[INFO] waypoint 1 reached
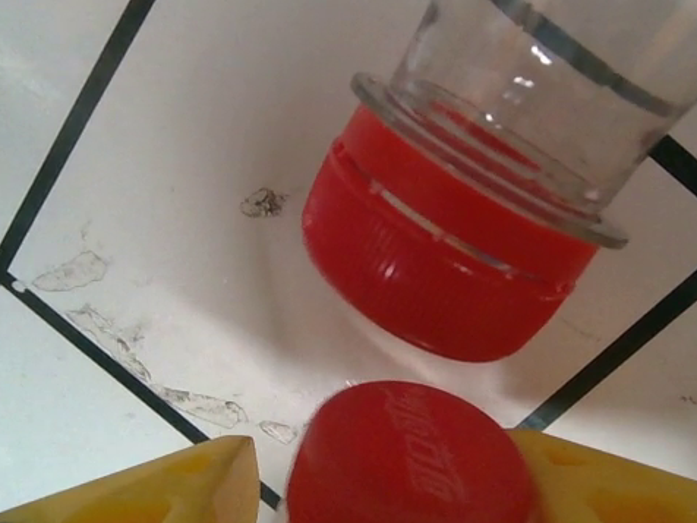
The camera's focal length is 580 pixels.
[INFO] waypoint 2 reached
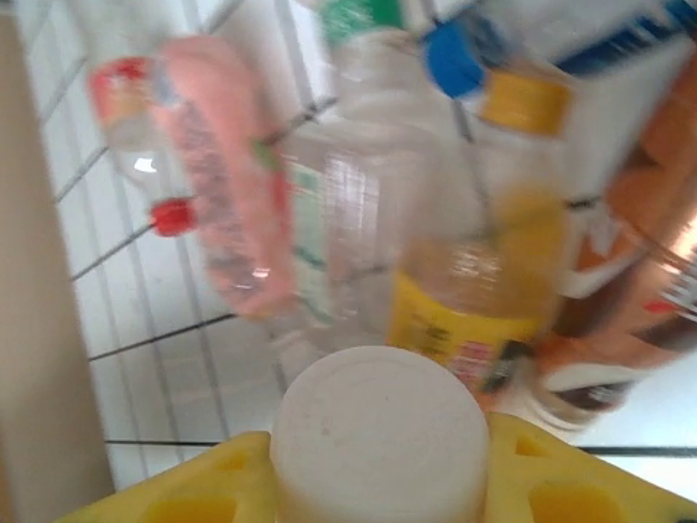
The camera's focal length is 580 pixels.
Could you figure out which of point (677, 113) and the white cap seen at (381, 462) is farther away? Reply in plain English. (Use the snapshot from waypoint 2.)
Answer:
Between point (677, 113) and the white cap seen at (381, 462), the greater distance from the camera belongs to point (677, 113).
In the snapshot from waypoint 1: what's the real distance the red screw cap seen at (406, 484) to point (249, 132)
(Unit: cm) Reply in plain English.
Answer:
The straight-line distance between the red screw cap seen at (406, 484) and point (249, 132) is 6.2 centimeters.
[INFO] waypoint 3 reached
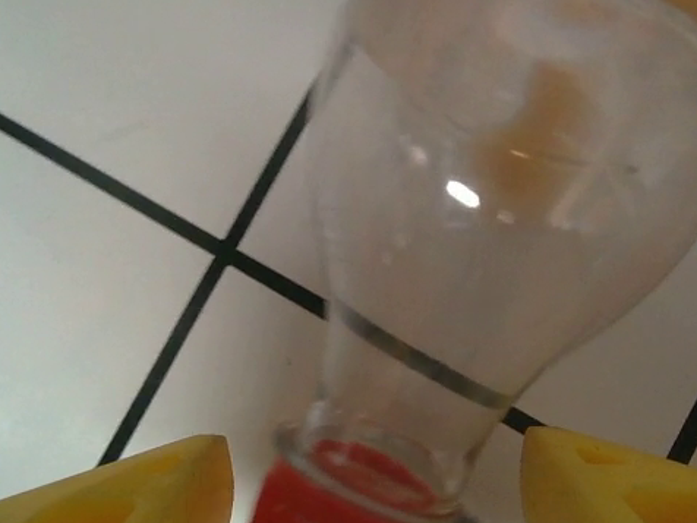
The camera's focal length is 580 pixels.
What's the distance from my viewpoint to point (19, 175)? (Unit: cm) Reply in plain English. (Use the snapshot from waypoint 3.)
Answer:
The estimated depth of point (19, 175) from the camera is 13.9 centimeters.
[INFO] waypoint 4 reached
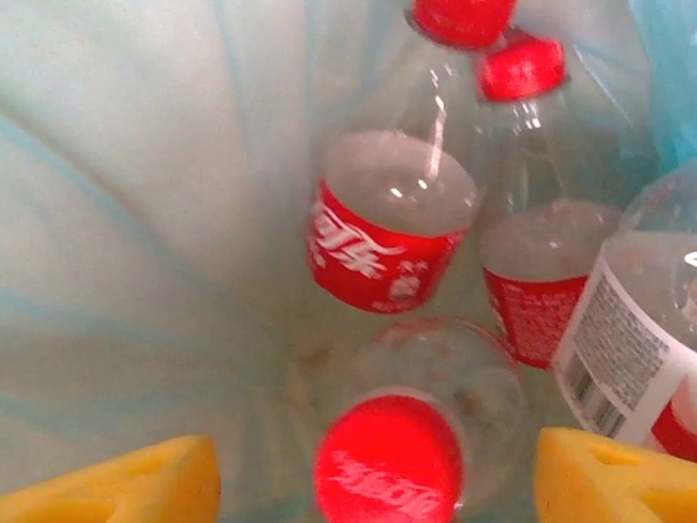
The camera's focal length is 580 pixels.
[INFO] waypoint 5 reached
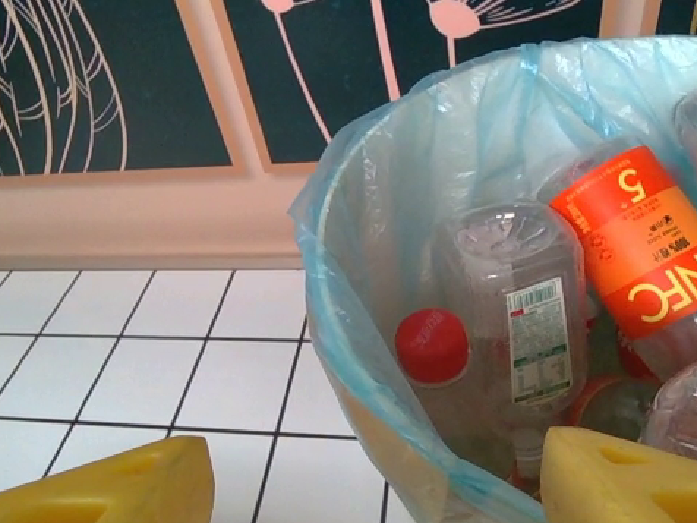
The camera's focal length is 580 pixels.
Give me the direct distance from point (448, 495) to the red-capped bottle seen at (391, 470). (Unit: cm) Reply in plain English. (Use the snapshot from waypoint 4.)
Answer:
Taking depth into account, point (448, 495) and the red-capped bottle seen at (391, 470) are 1.2 centimeters apart.
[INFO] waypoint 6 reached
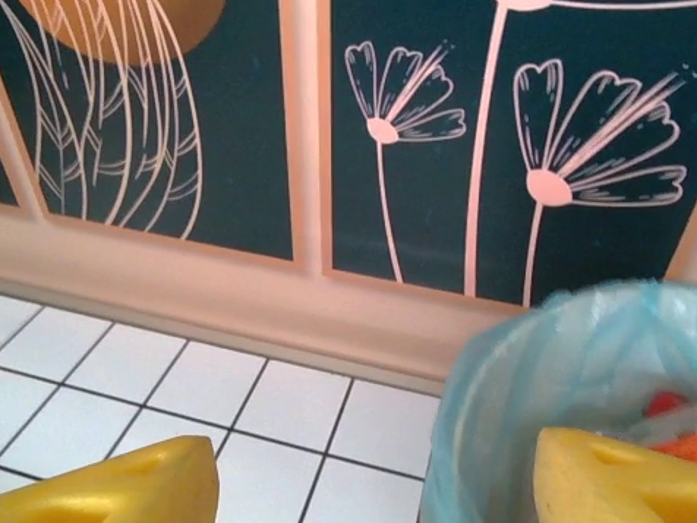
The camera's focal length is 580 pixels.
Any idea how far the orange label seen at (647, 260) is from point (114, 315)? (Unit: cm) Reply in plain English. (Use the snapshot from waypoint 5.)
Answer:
A straight line from the orange label seen at (647, 260) to point (114, 315) would be 55.2 centimeters long.
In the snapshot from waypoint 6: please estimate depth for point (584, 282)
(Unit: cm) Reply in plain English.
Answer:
The depth at point (584, 282) is 52.8 centimeters.
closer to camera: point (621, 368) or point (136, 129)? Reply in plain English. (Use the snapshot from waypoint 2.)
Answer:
Comparing how far point (621, 368) and point (136, 129) are from the camera, the nearer is point (621, 368).
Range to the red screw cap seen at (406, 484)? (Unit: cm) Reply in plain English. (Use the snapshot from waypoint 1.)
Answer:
The distance from the camera to the red screw cap seen at (406, 484) is 6.7 centimeters.
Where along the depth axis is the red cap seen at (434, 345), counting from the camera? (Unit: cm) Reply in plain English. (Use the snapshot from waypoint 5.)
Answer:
The red cap seen at (434, 345) is at a depth of 24.2 centimeters.
